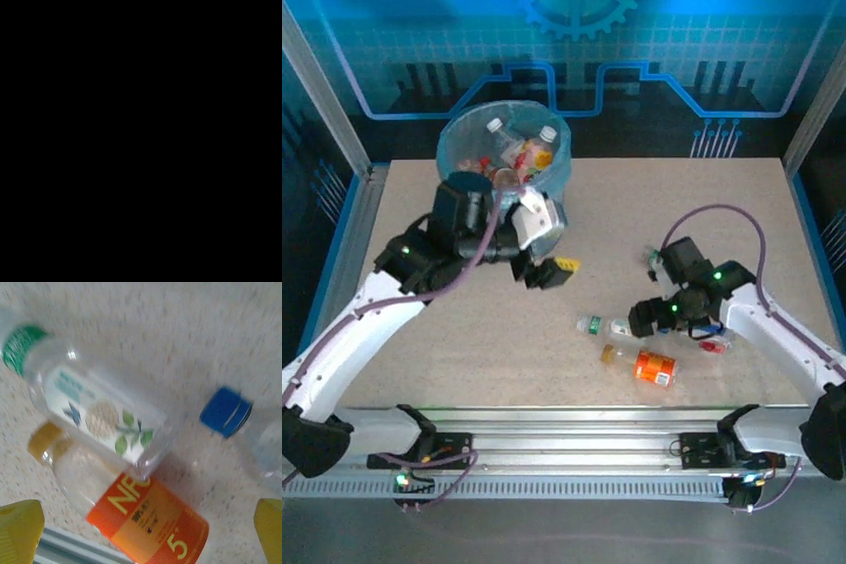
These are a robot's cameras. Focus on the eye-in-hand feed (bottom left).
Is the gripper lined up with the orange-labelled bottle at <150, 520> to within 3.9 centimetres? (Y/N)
N.
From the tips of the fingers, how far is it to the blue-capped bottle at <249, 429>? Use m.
0.125 metres.
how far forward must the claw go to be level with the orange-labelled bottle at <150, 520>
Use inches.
1.7 inches.
